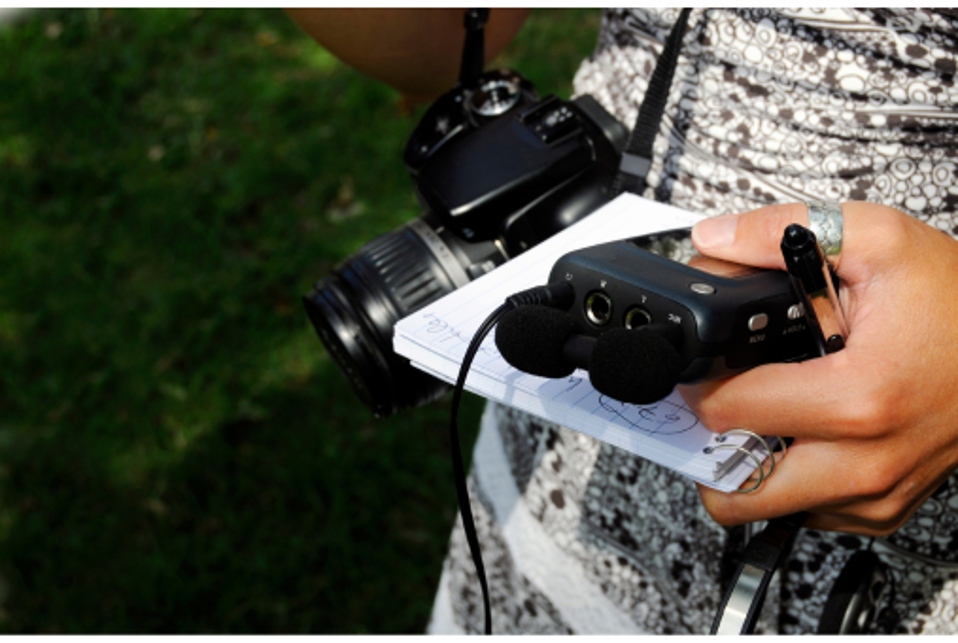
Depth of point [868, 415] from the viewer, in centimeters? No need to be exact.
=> 39cm
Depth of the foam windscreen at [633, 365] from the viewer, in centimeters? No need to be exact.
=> 37cm
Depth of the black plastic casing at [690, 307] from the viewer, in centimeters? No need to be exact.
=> 39cm
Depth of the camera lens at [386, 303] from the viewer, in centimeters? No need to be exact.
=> 53cm
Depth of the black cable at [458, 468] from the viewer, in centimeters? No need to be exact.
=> 43cm
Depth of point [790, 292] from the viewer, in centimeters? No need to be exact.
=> 40cm
